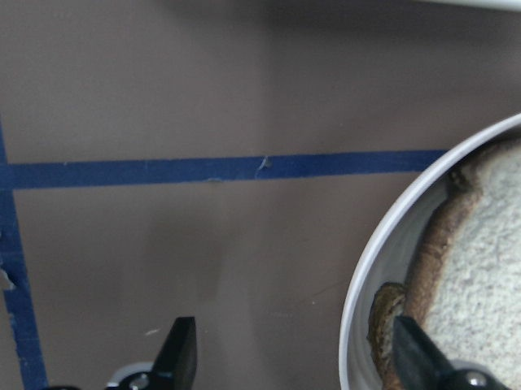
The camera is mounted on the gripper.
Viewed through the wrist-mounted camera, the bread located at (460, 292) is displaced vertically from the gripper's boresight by 1.7 cm up.
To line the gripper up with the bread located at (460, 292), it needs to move 7.1 cm to the right.
